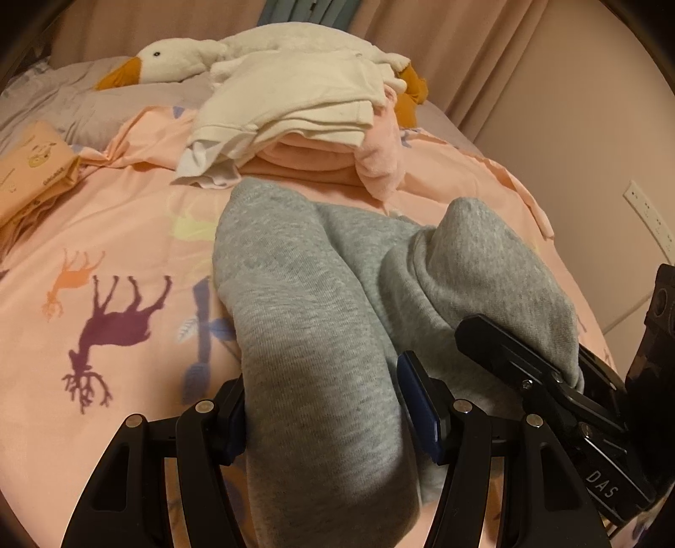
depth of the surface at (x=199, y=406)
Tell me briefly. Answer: Approximately 0.074 m.
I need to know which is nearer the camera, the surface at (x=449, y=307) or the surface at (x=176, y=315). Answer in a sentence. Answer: The surface at (x=449, y=307) is nearer the lens.
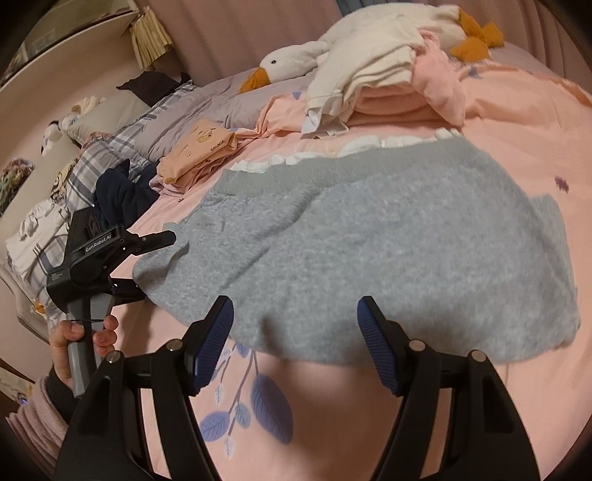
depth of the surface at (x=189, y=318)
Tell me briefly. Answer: Approximately 0.196 m.
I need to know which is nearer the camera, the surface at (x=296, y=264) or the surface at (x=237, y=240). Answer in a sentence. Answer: The surface at (x=296, y=264) is nearer the lens.
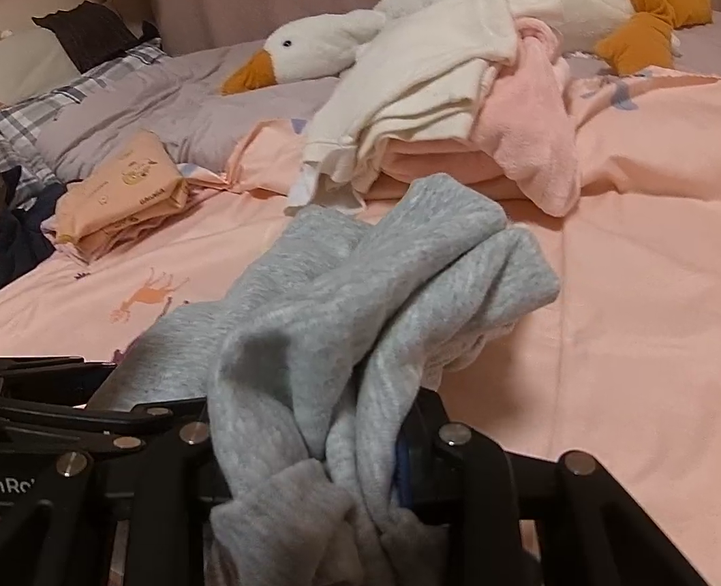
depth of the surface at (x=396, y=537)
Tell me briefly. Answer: Approximately 0.079 m.
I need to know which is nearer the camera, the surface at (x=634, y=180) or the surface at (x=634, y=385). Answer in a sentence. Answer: The surface at (x=634, y=385) is nearer the lens.
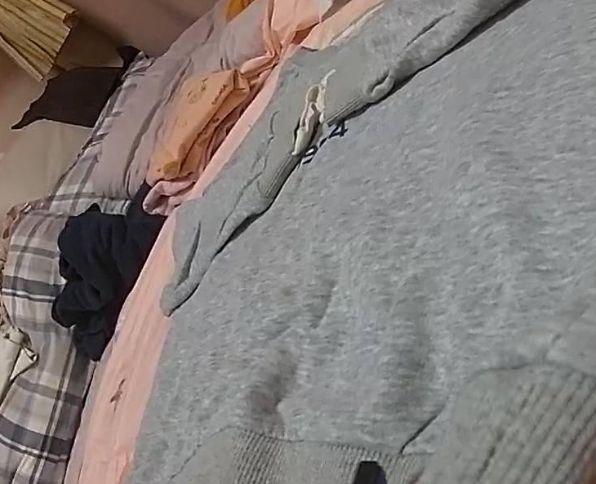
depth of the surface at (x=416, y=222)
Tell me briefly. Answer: Approximately 0.185 m.
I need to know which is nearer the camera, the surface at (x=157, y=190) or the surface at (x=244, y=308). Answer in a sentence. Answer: The surface at (x=244, y=308) is nearer the lens.
